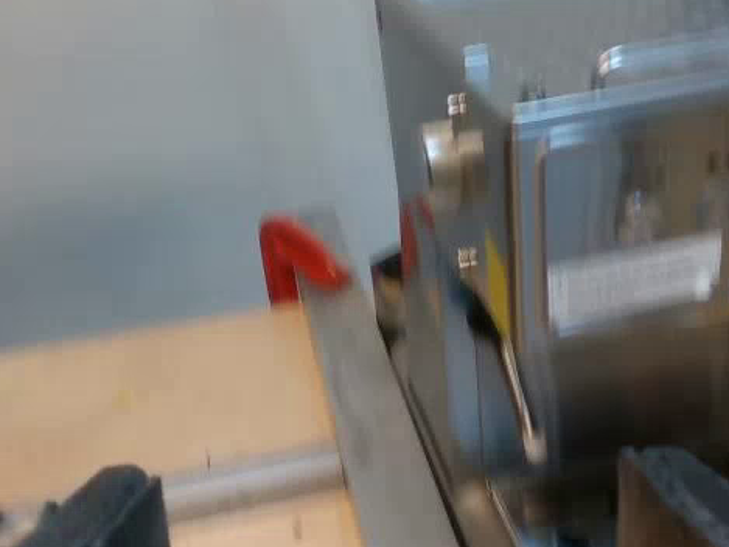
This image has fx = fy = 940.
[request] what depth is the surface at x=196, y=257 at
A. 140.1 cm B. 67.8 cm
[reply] A
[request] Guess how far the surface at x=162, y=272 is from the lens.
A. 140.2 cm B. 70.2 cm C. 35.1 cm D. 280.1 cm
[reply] A
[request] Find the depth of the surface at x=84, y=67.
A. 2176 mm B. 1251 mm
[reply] B
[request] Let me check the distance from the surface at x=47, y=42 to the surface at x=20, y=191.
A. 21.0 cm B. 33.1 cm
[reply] A
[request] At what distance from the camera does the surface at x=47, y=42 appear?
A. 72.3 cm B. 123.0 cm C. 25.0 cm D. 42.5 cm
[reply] B
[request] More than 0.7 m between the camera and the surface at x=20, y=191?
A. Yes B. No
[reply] A
